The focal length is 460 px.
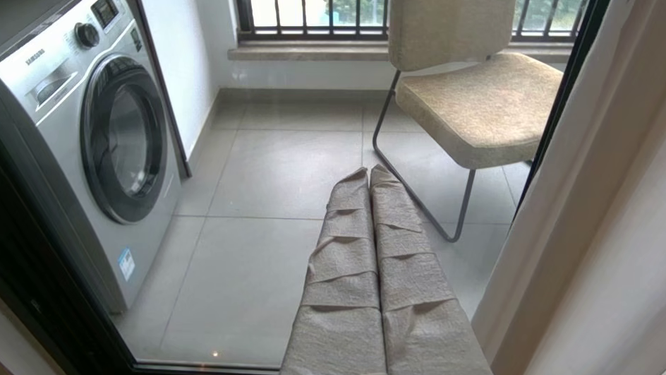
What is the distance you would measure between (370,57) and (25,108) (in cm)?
142.7

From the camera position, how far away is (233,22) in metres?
2.051

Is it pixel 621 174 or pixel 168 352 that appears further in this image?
pixel 168 352

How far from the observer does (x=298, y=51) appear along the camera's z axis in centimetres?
205.1

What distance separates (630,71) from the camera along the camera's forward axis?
0.339 m

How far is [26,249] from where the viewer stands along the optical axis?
85.1cm

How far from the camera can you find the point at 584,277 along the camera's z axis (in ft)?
1.726

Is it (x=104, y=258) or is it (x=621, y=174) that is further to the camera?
(x=104, y=258)

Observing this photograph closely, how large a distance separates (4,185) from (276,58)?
58.45 inches

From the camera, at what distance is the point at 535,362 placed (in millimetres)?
648

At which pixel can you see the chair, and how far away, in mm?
(463,82), 1634 mm

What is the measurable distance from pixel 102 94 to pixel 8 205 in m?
0.461

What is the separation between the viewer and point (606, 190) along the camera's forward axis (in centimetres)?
42.7

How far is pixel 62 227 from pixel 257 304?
599 mm

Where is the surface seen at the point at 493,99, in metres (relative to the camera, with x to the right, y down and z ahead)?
(0.541, -0.291, 1.534)

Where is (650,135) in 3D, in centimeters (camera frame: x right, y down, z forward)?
(27.6, -4.4, 39.2)

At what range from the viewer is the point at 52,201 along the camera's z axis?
40.20 inches

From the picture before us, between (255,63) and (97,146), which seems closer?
(97,146)
